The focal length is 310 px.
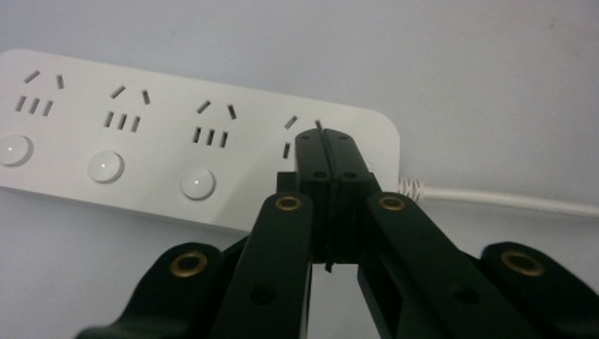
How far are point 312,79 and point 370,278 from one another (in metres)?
0.138

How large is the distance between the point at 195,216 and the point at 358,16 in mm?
164

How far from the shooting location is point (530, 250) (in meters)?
0.064

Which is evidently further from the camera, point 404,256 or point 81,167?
point 81,167

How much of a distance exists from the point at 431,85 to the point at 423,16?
5.2 cm

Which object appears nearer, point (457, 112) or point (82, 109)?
point (82, 109)

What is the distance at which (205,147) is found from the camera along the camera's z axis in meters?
0.142

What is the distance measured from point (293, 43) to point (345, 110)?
0.243 feet

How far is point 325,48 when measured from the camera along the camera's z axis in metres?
0.195

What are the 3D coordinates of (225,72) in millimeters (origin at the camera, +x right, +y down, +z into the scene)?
(-45, -59, 187)

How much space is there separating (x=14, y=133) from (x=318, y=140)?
140mm

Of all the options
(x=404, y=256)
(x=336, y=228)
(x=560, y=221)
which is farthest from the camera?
(x=560, y=221)

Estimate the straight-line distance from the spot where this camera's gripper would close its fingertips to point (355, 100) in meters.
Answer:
0.089

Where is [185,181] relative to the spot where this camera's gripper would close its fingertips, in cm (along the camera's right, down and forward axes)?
(-6.0, 0.3, 2.5)

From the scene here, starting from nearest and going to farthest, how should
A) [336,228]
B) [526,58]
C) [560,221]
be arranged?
[336,228] < [560,221] < [526,58]

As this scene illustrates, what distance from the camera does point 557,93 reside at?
0.630 feet

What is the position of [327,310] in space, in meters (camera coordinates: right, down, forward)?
(0.014, 0.071, 0.154)

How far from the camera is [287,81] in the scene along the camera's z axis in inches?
7.38

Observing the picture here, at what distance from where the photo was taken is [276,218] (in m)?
0.072

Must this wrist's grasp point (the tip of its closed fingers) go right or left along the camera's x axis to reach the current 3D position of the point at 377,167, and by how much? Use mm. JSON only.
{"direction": "right", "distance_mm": 26}

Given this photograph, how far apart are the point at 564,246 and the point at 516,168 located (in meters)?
0.048

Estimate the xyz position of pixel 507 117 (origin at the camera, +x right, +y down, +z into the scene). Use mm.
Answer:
(127, -32, 186)

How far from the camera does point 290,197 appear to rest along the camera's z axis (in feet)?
0.265

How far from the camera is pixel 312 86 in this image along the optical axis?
187mm

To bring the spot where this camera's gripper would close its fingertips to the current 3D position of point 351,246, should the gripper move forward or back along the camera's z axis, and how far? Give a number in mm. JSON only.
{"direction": "back", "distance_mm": 24}

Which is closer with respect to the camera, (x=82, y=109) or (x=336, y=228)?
(x=336, y=228)

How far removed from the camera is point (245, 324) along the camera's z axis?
1.82 inches
